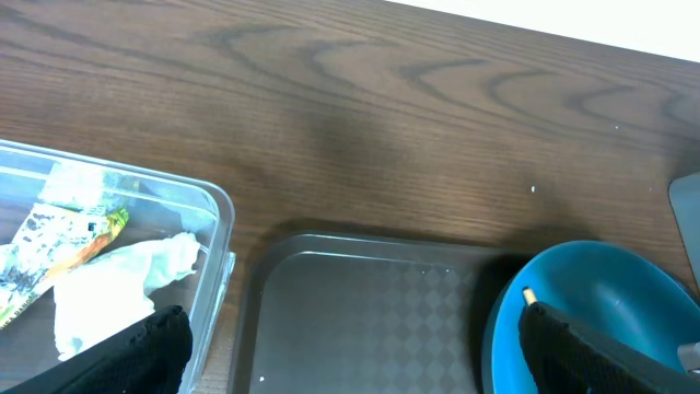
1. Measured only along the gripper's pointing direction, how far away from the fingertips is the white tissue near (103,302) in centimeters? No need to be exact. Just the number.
10
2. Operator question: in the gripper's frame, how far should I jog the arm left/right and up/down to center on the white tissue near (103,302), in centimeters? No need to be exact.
left: 16 and down: 9
